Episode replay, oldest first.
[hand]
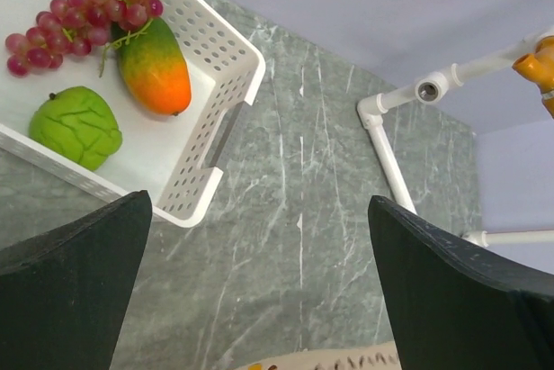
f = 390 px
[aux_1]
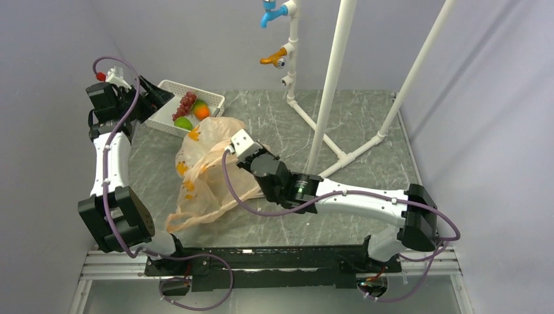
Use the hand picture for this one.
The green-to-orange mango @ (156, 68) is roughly 0.063 m across.
